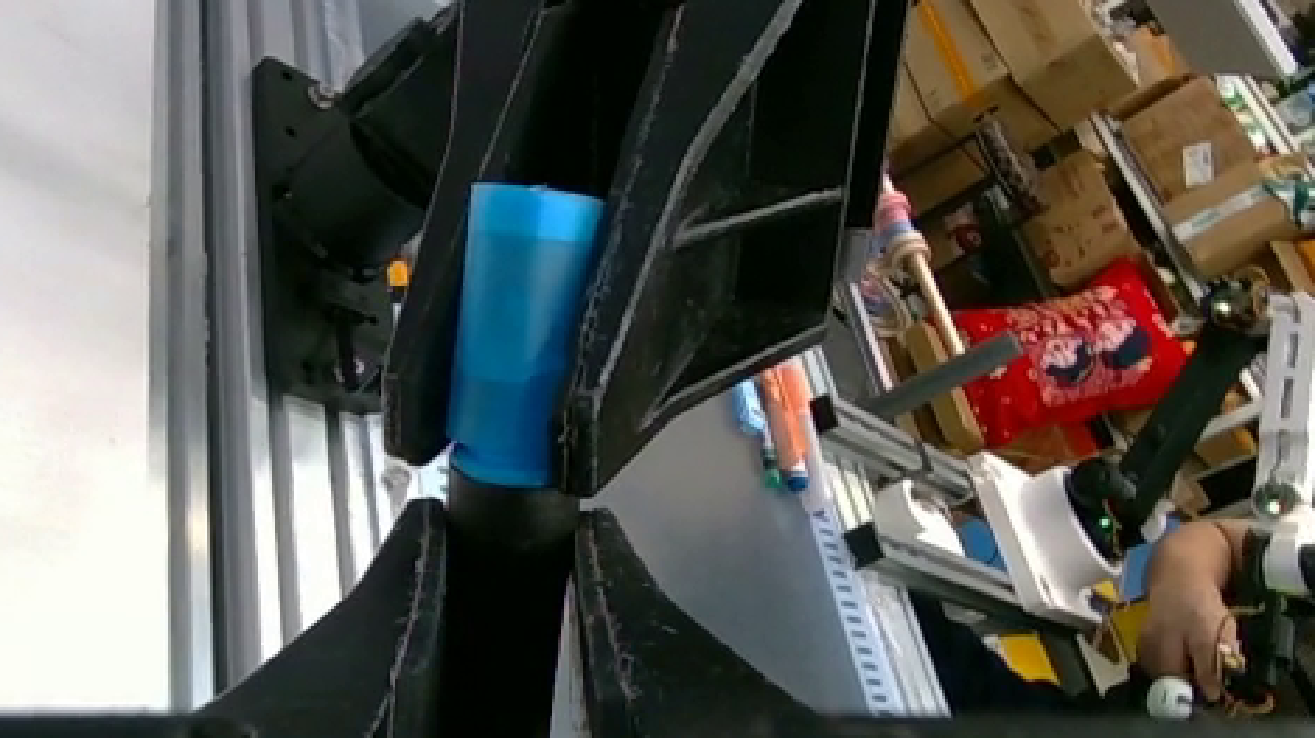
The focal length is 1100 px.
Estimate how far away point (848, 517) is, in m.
0.833
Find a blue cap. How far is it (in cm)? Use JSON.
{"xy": [534, 237], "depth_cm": 12.6}
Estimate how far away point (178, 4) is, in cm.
57.0
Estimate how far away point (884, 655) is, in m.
0.770
